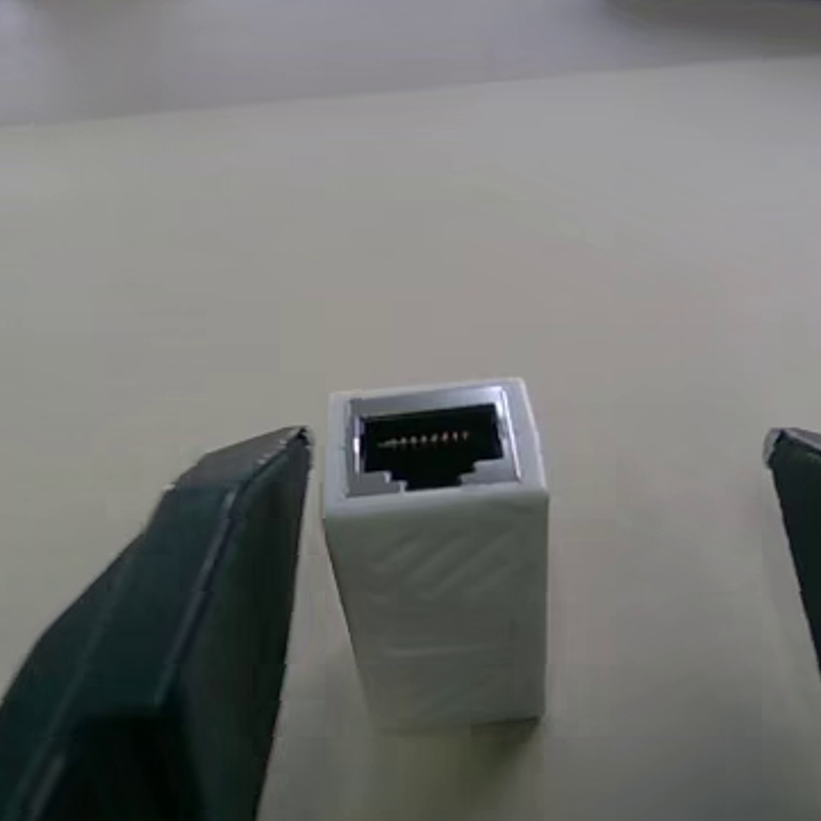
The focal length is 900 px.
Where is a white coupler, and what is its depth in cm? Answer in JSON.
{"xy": [435, 546], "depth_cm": 9.2}
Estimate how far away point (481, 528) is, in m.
0.09
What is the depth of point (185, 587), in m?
0.07
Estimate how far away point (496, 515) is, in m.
0.09
